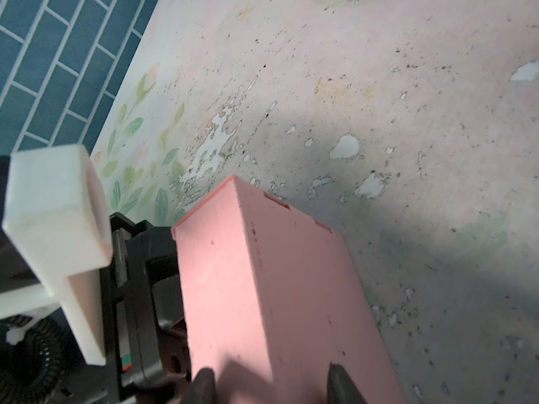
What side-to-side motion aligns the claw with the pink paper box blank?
Right by 0.4 centimeters
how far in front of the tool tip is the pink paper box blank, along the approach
1.3 centimeters
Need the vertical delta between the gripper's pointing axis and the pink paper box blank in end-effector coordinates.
Up by 1.8 centimeters
